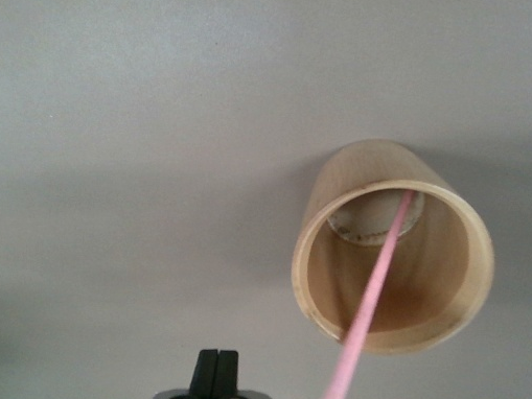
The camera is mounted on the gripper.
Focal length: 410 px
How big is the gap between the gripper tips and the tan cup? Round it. 5 inches
